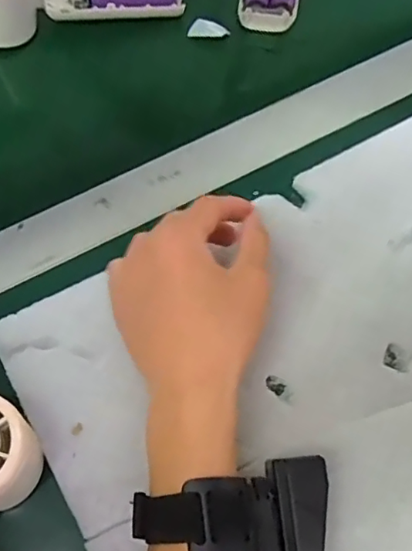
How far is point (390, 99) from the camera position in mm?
452

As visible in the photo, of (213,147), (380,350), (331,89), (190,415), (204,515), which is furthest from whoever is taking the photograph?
(331,89)

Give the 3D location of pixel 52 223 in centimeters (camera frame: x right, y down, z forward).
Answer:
(-10.4, -3.3, 36.8)

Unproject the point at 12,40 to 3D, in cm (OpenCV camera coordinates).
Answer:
(-15.0, -17.5, 43.5)

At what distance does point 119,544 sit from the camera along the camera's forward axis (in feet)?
0.87

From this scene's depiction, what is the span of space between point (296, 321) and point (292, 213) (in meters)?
0.07

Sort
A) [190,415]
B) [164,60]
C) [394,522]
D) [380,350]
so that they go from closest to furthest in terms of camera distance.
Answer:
[190,415], [394,522], [380,350], [164,60]

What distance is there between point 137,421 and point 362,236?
190 millimetres

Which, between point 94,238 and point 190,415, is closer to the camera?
point 190,415

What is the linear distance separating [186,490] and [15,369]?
133mm

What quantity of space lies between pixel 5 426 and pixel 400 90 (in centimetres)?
37.4

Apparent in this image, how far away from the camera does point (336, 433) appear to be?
30.4 cm

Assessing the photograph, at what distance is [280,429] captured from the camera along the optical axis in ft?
0.99

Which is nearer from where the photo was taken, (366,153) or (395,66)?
(366,153)

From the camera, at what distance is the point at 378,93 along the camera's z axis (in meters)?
0.45

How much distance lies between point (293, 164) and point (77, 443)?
24.1 cm

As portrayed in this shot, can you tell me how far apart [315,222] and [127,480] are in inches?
7.98

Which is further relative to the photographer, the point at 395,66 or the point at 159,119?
the point at 159,119

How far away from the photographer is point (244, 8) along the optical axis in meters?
0.46

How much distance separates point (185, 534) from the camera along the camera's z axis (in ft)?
0.72

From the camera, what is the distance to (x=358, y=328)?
1.124 feet

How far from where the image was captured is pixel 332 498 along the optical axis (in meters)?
0.29

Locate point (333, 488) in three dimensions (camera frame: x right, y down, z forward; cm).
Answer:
(6.9, 11.6, 28.9)
